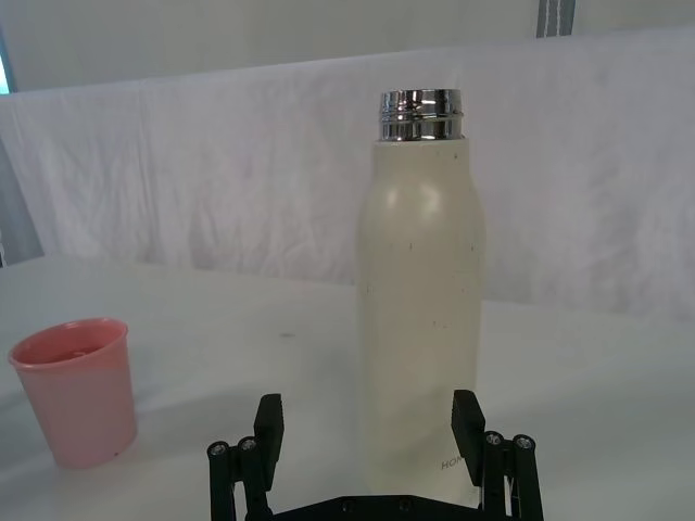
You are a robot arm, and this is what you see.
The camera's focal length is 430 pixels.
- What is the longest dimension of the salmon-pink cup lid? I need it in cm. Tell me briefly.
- Roughly 10.0 centimeters.
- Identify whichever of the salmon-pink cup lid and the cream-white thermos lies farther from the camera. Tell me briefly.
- Looks like the salmon-pink cup lid.
